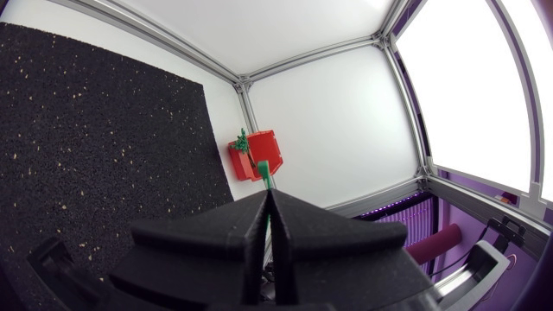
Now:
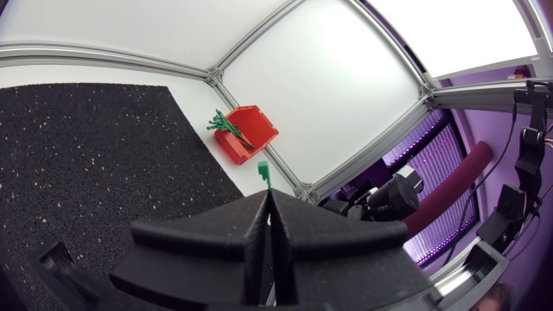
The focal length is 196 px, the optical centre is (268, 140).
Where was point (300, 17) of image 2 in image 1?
[342, 63]
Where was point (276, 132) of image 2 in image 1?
[280, 161]
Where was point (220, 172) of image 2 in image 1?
[225, 186]
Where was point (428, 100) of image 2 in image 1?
[421, 181]
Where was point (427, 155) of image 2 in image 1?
[400, 219]
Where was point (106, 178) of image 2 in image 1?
[133, 173]
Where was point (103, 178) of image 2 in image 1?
[129, 173]
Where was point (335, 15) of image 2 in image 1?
[374, 75]
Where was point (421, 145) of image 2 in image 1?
[398, 208]
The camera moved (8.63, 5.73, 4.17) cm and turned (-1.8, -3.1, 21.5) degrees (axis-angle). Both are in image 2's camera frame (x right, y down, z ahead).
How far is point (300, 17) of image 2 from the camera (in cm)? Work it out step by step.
Match in image 1: (342, 63)
Lens distortion: too large to triangulate
Estimated depth ≈ 75.2 cm
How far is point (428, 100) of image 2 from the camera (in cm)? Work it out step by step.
Match in image 1: (421, 181)
Lens distortion: too large to triangulate
Estimated depth ≈ 61.9 cm
